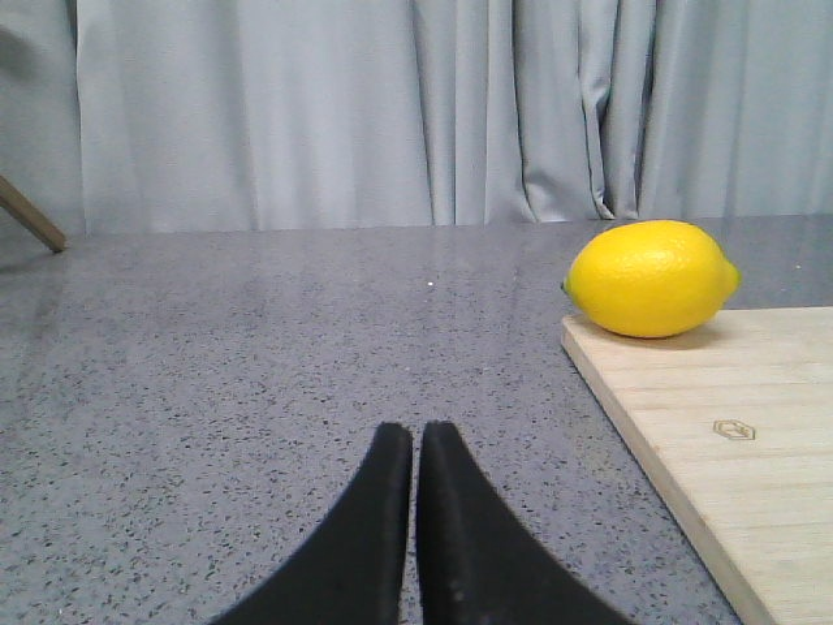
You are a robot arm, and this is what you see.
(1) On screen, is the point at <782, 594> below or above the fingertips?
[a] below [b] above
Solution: a
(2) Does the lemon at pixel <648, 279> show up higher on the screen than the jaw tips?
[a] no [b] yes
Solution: b
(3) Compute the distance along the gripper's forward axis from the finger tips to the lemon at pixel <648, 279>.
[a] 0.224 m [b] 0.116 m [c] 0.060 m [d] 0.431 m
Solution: a
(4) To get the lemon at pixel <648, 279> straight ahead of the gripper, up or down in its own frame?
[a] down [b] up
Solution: a
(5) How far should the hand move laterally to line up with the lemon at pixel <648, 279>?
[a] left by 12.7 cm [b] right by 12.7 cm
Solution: b
